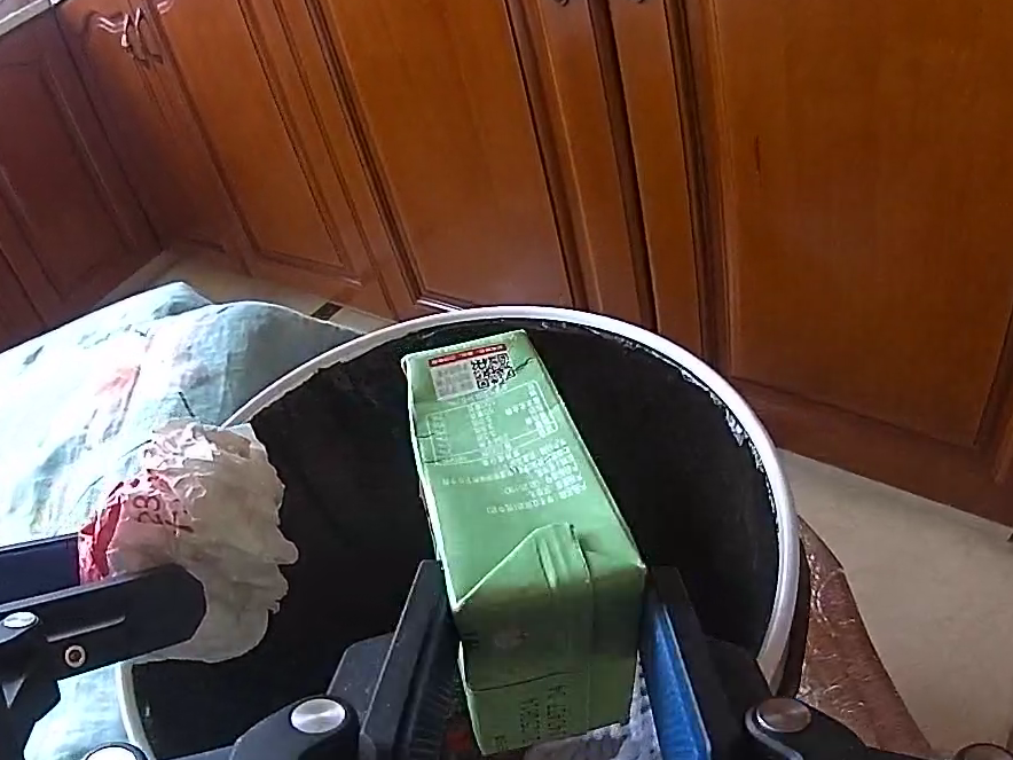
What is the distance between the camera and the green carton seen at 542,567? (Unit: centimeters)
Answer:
11.4 centimeters
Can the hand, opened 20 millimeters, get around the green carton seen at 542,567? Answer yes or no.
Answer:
No
